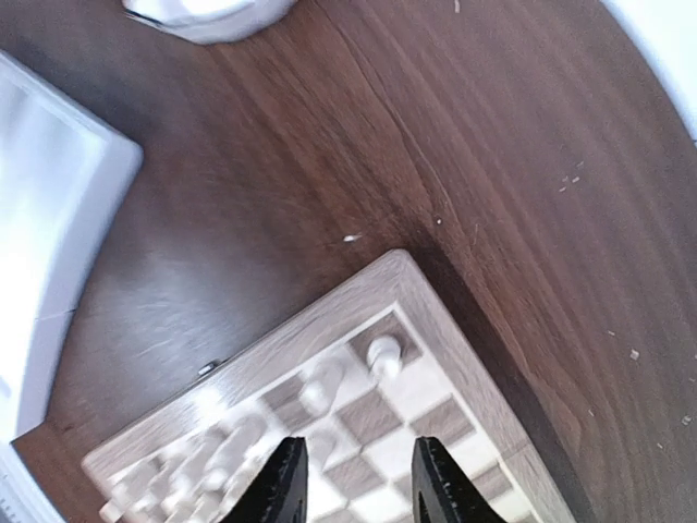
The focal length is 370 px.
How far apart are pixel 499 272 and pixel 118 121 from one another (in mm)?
282

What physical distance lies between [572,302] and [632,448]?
0.153 metres

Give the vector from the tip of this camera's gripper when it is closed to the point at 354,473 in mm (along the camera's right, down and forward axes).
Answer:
(-1, 73, 103)

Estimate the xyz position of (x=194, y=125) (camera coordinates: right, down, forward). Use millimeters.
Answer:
(-105, -87, 217)

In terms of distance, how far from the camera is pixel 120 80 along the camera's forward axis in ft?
0.714

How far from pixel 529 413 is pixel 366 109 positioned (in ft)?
0.741

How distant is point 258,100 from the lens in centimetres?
21.6

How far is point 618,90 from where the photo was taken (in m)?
0.208

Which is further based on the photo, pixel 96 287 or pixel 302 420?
pixel 96 287

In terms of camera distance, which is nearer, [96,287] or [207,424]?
[207,424]

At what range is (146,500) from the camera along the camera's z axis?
201mm

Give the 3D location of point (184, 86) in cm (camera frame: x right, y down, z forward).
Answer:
(-11.6, -11.8, 21.7)

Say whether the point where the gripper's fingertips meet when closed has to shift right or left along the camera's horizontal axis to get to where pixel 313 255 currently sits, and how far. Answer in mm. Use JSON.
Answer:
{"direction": "left", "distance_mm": 26}

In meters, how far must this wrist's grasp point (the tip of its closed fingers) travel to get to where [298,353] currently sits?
0.108

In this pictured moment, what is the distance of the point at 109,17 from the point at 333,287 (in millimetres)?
292

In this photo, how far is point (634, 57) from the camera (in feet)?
0.678

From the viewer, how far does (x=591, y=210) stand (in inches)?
8.34

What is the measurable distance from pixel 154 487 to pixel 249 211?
206mm

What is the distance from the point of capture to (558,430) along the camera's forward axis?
217 millimetres

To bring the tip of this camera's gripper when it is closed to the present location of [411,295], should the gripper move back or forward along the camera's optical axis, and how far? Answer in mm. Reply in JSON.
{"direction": "forward", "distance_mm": 100}

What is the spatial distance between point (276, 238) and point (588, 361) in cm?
22.6

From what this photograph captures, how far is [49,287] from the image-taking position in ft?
0.610

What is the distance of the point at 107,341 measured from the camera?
223 millimetres

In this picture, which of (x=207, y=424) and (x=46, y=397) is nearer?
(x=207, y=424)

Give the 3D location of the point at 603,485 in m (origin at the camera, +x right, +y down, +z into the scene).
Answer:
(0.207, 0.188, 0.217)
